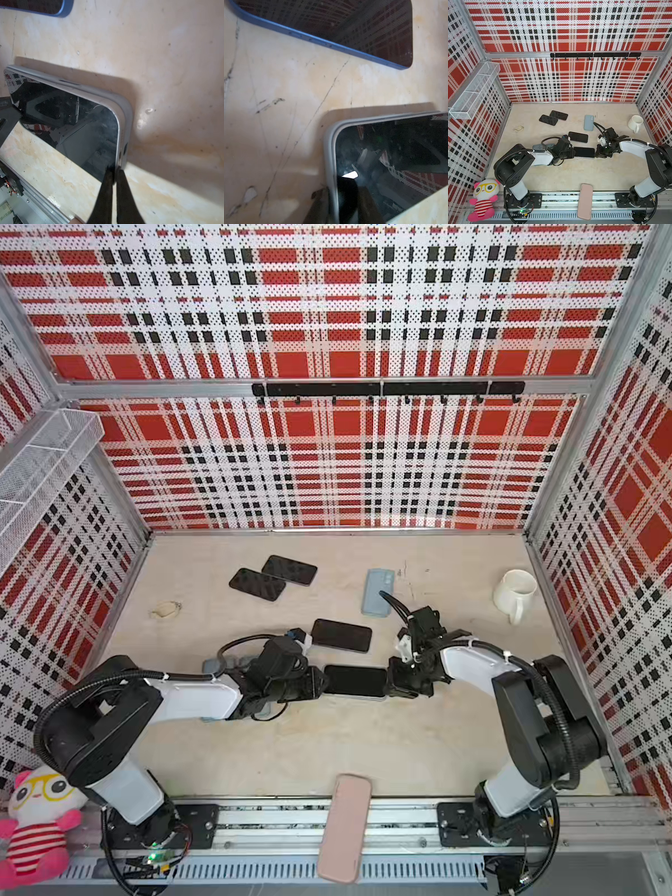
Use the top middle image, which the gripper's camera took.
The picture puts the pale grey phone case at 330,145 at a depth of 3.6 inches.
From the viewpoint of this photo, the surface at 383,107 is 5.1 inches away.
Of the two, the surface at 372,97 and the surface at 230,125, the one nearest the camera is the surface at 230,125.
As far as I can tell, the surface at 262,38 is 3.4 inches from the camera.
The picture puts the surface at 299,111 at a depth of 3.7 inches.
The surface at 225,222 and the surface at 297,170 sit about 1.5 inches from each other.
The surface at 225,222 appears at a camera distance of 3.0 inches.
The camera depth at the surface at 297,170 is 3.6 inches.
